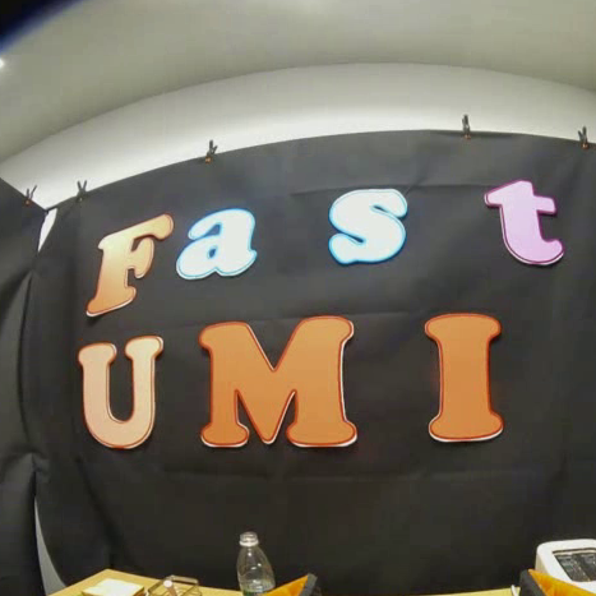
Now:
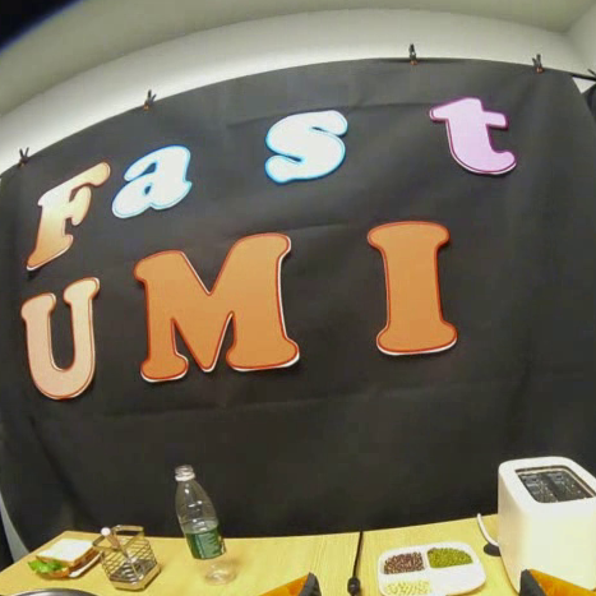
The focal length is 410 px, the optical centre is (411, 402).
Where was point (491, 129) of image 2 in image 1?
[542, 216]
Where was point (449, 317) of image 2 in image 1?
[497, 407]
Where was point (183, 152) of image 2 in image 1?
[247, 217]
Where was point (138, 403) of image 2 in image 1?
[196, 463]
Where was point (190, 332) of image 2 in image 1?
[253, 404]
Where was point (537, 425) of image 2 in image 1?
[573, 509]
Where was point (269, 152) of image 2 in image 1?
[333, 229]
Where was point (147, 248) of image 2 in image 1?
[212, 314]
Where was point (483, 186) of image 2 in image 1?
[532, 277]
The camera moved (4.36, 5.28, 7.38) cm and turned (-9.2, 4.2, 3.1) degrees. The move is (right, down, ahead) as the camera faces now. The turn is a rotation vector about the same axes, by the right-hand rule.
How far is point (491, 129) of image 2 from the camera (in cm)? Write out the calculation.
In image 1: (542, 216)
Lens distortion: too large to triangulate
Depth ≈ 76.9 cm
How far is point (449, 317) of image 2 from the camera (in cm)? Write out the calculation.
In image 1: (497, 407)
Lens distortion: too large to triangulate
Depth ≈ 80.2 cm
